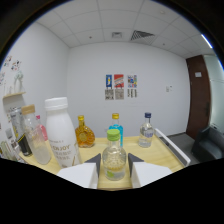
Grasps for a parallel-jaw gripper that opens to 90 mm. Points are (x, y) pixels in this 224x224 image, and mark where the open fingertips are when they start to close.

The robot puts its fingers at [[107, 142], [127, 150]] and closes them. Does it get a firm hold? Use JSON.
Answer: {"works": true}

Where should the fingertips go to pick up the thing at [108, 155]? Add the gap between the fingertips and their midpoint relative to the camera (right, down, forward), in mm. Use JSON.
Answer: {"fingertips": [[92, 148], [134, 145]], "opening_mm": 66, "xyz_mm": [3, 54, 126]}

